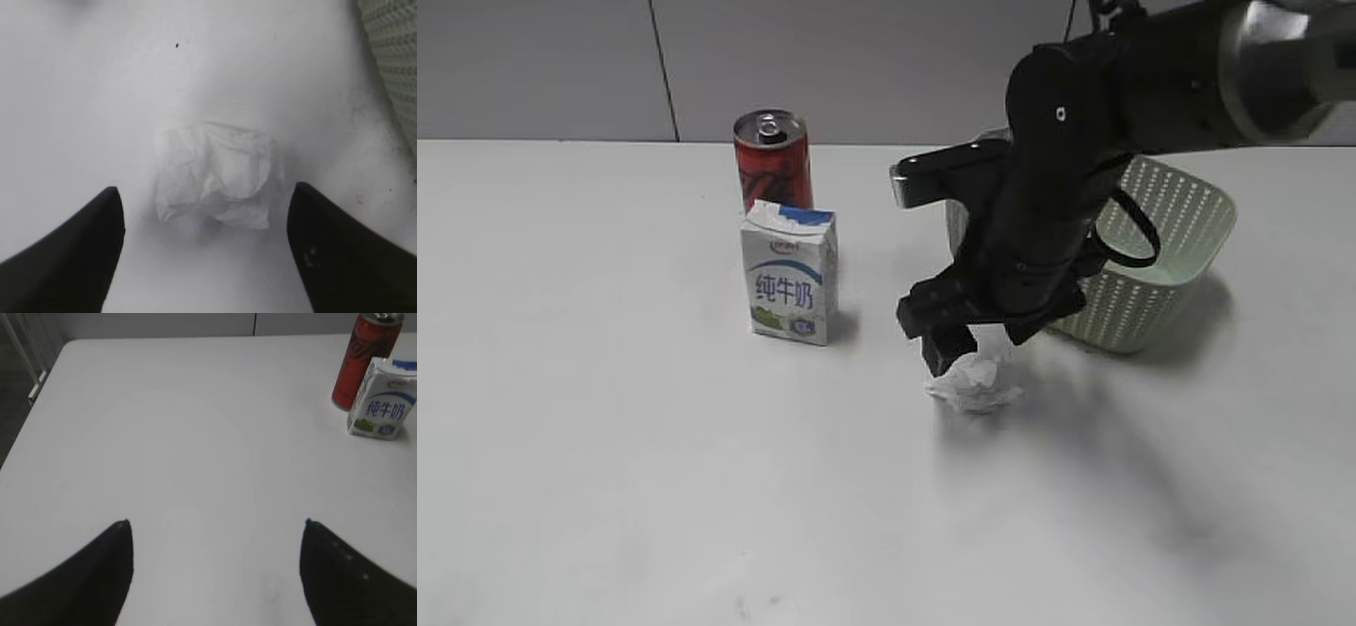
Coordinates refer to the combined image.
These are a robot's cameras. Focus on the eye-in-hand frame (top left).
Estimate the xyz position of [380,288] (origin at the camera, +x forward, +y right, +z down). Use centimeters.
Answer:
(6.3, 3.3, 2.8)

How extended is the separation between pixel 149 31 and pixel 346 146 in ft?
0.366

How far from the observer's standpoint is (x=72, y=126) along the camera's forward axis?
164 millimetres

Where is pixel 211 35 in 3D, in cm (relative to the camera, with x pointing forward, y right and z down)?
(15.2, 0.1, -5.2)

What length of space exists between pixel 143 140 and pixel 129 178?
0.022m

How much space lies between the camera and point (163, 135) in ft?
0.530

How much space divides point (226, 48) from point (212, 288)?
0.129 metres

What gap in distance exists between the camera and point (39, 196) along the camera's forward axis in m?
0.173

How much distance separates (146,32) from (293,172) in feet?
0.327

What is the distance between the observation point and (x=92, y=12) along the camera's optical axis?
153mm

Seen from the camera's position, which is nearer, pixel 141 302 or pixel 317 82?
pixel 317 82

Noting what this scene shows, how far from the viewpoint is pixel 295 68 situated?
153mm

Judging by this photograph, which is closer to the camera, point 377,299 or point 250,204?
point 377,299

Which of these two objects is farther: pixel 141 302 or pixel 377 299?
pixel 141 302

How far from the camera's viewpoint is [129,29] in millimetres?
154

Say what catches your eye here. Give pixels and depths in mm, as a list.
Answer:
- wad (214, 172): 150 mm

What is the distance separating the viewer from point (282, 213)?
16.8 cm

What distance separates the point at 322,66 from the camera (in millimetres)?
153
